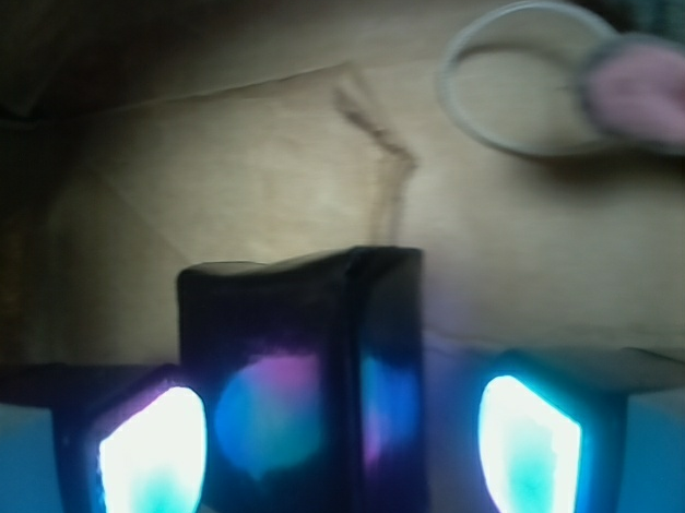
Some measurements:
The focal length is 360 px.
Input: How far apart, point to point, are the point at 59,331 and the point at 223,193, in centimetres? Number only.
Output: 6.1
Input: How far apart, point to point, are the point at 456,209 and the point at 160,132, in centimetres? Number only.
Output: 7.4
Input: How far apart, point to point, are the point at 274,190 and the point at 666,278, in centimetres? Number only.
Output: 8.7
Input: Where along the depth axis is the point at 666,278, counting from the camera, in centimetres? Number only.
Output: 7.2
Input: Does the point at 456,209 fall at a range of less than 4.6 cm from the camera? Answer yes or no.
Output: no
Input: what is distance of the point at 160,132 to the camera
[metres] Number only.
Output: 0.087
